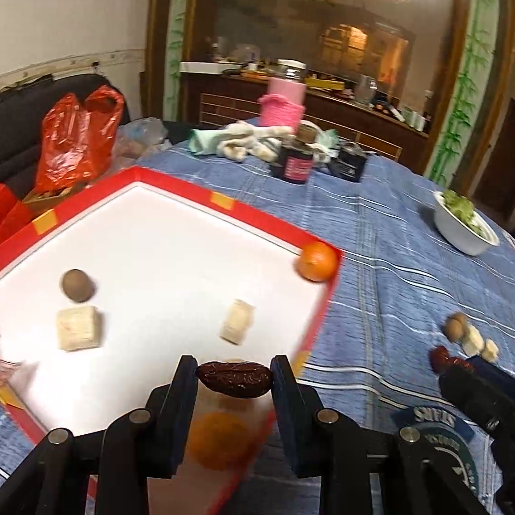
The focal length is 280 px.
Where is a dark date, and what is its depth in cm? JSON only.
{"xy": [234, 377], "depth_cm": 11.2}
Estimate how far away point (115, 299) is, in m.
0.202
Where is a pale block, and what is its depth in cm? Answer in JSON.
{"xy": [80, 328], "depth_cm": 15.5}
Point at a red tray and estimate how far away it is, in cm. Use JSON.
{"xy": [247, 211], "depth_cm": 27.3}
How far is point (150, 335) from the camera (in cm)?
18.7
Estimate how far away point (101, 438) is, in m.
0.070
